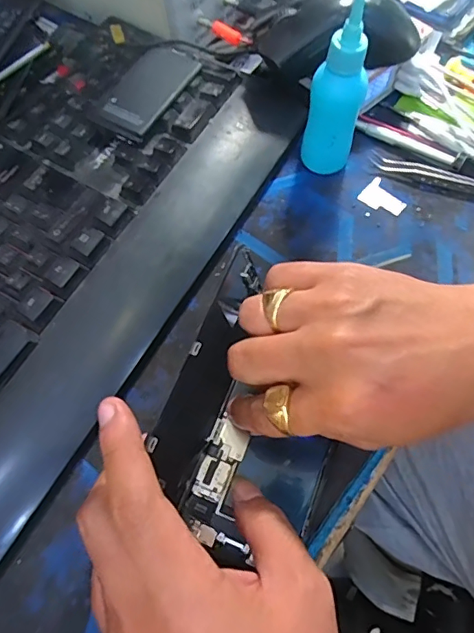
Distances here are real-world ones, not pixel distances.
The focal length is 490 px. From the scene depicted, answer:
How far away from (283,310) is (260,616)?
0.414 feet

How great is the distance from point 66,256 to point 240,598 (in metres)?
0.212

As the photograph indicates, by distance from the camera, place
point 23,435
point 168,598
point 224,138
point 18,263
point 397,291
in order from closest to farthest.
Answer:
point 168,598 → point 397,291 → point 23,435 → point 18,263 → point 224,138

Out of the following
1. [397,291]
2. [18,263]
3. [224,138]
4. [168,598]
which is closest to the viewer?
[168,598]

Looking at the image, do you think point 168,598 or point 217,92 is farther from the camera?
point 217,92

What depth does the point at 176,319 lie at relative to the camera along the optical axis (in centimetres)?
31.6

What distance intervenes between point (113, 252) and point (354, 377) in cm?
17.8

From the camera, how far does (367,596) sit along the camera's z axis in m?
0.813

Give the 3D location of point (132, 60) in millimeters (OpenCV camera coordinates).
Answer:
(-79, -193, 368)

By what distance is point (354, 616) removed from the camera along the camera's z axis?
2.749 ft

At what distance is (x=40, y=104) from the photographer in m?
0.354

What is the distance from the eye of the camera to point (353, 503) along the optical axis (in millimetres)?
271

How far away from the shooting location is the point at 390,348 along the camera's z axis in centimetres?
21.2

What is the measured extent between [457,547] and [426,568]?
0.068 m

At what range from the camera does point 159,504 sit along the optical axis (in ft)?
0.619

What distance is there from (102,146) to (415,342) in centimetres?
25.4

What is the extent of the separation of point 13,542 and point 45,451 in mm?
48

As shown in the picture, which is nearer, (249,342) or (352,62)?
(249,342)

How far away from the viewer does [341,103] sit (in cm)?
31.2

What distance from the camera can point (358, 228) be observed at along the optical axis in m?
0.343

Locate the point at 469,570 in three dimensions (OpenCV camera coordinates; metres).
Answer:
(0.231, 0.252, 0.486)

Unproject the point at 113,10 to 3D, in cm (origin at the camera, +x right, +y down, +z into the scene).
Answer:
(-10.6, -26.1, 41.7)

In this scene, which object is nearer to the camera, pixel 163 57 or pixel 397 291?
pixel 397 291
